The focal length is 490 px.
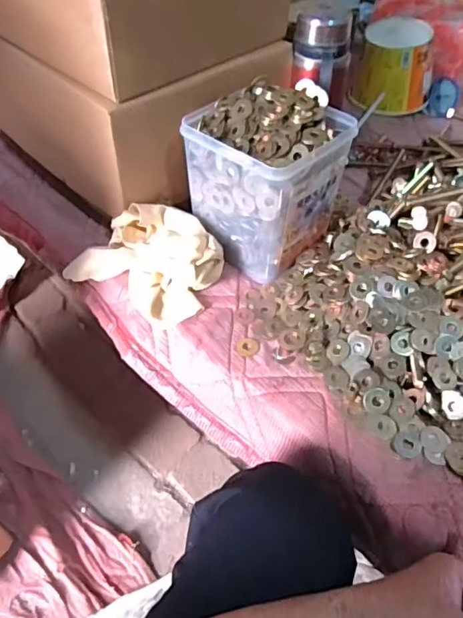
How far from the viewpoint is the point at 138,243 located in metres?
0.587

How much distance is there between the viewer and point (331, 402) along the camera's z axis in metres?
0.484

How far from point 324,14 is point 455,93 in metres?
0.365

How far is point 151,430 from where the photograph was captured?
0.967 metres

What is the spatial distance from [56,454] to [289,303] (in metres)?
0.611

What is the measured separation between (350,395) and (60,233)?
42.1cm

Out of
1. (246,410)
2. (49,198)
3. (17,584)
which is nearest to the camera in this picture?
(246,410)

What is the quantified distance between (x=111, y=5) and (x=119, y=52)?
0.134 feet

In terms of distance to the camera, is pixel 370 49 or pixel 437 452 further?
pixel 370 49

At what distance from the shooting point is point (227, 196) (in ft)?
1.773

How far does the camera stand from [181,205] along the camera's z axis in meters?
0.634

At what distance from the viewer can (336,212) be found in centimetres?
67.9

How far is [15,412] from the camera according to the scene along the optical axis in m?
0.979

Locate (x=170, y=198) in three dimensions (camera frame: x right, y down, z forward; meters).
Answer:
(-0.077, -0.139, 0.623)

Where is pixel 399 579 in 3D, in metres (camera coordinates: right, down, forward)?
(0.113, 0.183, 0.334)

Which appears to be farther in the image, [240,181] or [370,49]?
[370,49]

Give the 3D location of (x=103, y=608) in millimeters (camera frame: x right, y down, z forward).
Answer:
(-194, 453, 748)

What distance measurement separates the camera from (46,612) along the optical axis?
2.457ft

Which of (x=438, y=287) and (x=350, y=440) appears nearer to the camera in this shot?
(x=350, y=440)

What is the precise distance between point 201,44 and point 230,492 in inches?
17.93

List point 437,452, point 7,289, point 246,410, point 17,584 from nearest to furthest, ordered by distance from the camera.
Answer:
1. point 437,452
2. point 246,410
3. point 17,584
4. point 7,289

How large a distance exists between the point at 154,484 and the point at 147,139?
60.8 cm

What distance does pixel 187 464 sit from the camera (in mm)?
911
